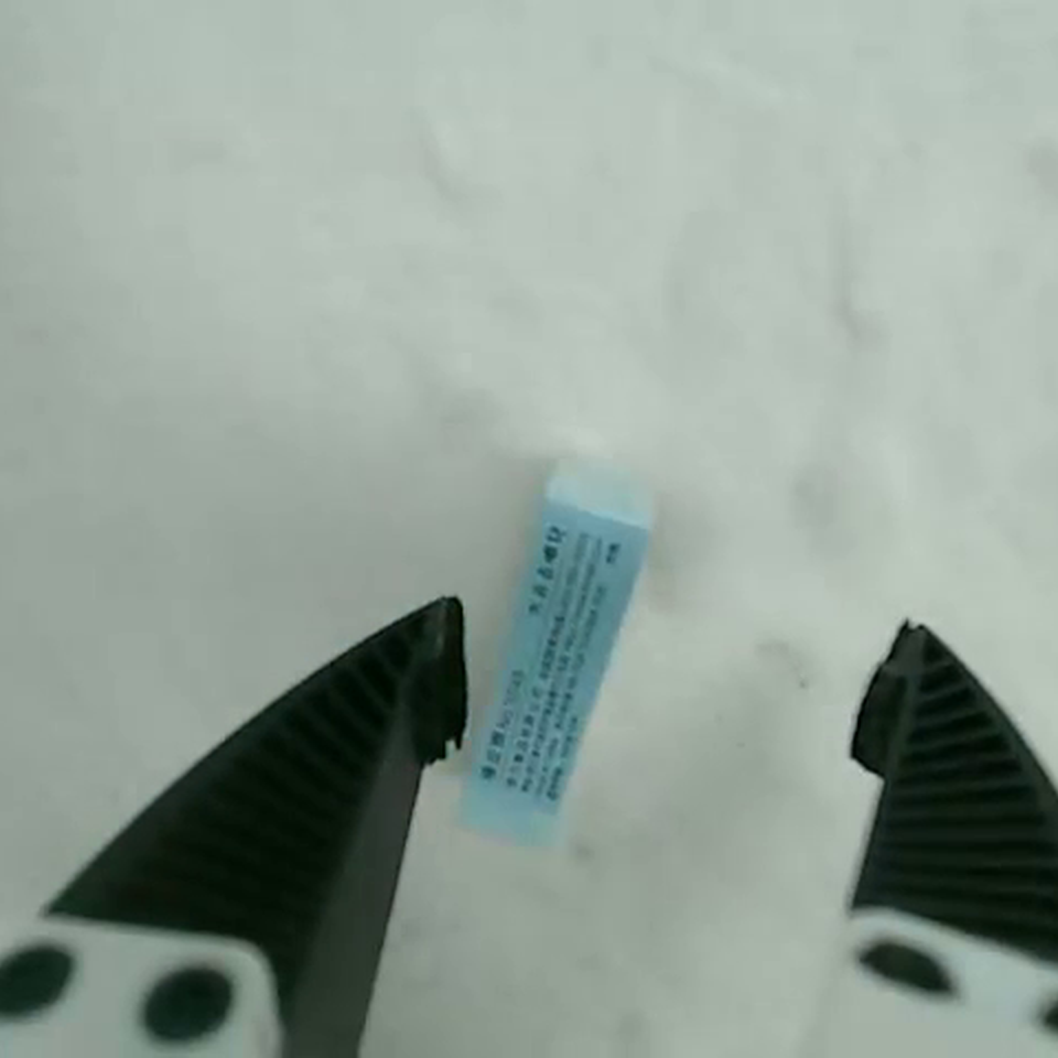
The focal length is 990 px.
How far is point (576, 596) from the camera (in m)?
0.147
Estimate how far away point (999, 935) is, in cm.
8.1
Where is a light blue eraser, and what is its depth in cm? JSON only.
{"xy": [591, 538], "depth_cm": 14.3}
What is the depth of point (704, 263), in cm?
15.0
